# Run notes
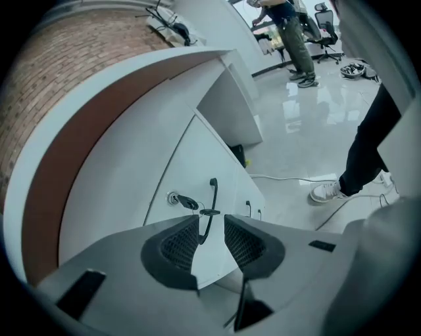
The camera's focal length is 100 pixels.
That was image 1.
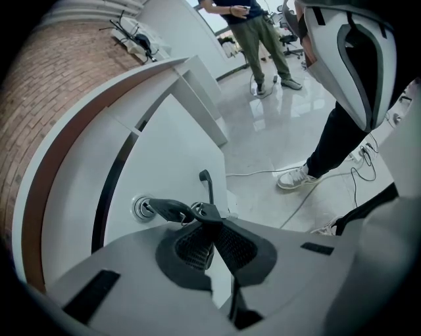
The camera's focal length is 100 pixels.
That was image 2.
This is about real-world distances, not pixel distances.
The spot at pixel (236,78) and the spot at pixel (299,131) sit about 1963 millimeters from each other.
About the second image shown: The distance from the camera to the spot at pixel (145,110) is 219 millimeters.
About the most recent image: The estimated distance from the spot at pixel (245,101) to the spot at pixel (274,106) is 392 millimeters.
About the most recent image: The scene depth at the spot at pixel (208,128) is 783 millimeters.
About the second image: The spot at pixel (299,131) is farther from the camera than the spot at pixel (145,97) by 409 millimeters.
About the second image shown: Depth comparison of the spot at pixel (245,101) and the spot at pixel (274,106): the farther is the spot at pixel (245,101).
